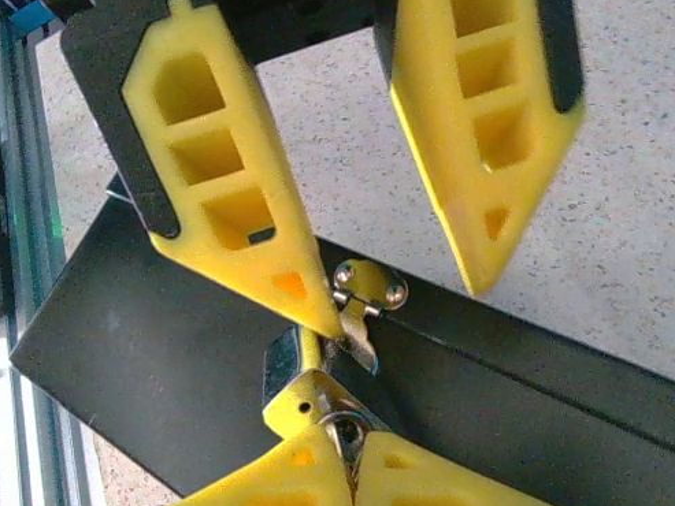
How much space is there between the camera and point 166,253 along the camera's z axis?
0.097 metres

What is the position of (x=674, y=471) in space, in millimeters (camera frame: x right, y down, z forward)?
(72, 47, 111)

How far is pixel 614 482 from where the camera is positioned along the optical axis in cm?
11.5

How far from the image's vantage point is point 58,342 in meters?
0.181

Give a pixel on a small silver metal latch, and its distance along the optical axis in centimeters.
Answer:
(367,287), 13.9 centimeters

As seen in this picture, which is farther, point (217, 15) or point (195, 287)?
point (195, 287)

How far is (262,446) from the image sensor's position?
146mm

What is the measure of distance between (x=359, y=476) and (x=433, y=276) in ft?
0.889

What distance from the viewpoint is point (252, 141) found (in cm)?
9.2

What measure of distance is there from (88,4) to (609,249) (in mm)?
295

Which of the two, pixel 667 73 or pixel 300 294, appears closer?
pixel 300 294

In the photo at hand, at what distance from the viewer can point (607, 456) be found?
0.116 metres

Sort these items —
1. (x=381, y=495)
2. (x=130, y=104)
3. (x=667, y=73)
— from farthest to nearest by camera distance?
(x=667, y=73), (x=130, y=104), (x=381, y=495)

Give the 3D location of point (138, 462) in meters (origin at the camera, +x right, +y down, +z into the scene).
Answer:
(-0.058, 0.061, 0.156)

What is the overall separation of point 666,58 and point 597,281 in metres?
0.165

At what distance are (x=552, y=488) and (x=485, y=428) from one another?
0.019 meters

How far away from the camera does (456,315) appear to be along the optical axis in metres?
0.138

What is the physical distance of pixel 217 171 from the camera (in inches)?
4.02
